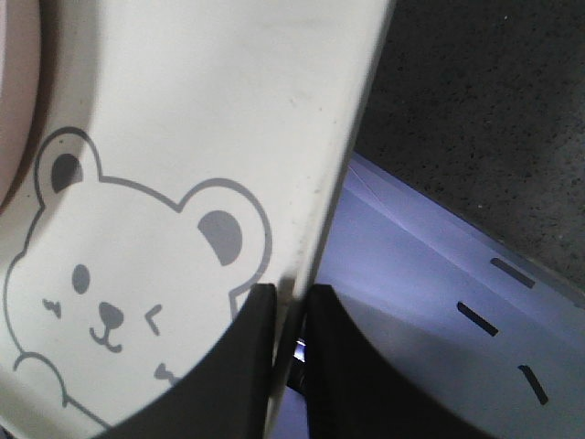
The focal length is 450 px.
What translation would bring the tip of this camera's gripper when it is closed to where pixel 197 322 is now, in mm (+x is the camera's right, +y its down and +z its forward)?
(-28, 6, 16)

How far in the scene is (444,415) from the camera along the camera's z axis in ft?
0.210

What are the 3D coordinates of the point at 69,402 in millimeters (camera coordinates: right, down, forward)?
(-76, 68, 156)

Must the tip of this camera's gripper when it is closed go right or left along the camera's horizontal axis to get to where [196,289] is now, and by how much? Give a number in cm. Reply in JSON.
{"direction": "left", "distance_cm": 2.8}

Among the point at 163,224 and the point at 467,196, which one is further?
the point at 467,196

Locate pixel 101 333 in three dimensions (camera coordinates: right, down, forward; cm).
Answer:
(-6.2, 4.3, 15.0)

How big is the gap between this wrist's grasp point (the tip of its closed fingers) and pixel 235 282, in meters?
0.020

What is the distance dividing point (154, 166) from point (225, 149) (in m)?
0.026

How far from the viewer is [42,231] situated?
16.3 centimetres

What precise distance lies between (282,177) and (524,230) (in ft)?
0.537

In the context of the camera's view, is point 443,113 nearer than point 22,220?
No

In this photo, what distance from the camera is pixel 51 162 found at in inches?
6.27

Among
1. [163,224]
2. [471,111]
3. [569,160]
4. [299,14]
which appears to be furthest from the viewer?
[471,111]

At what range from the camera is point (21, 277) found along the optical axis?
16.9 centimetres

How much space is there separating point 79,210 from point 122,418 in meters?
0.070

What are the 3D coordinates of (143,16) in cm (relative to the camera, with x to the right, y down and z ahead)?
(-4.6, -5.8, 14.1)

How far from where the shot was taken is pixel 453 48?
267 mm

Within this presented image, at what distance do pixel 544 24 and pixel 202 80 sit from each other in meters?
0.211

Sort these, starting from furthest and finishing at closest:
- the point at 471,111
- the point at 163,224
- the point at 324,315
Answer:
the point at 471,111, the point at 163,224, the point at 324,315

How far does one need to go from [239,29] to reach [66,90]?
0.225 feet

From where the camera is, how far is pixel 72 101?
154mm

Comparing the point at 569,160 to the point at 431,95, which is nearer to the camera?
the point at 569,160

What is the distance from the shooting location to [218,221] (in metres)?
0.132

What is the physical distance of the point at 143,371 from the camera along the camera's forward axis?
145 mm

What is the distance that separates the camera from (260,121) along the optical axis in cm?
12.6

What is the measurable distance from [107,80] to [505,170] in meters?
0.198

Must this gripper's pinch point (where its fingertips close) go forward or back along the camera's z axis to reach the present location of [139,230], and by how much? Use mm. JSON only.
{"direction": "forward", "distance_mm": 24}
